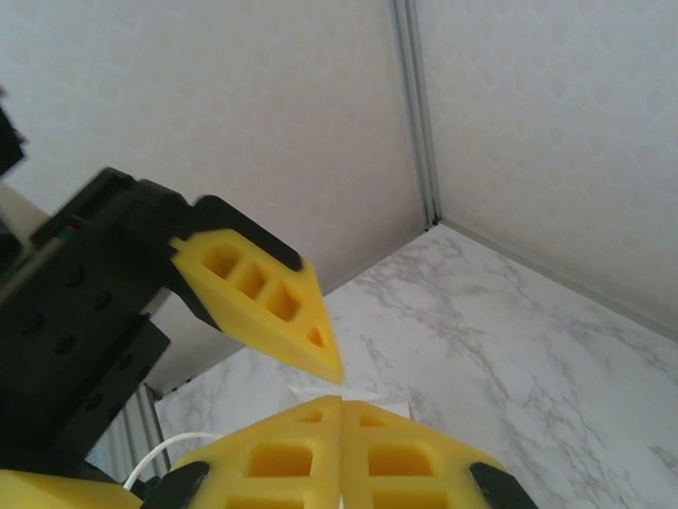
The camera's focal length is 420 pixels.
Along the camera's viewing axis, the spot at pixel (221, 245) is 5.2 inches out.
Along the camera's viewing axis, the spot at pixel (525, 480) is 20.1 inches out.
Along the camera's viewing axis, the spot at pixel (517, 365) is 25.1 inches out.
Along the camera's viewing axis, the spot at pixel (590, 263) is 27.3 inches out.
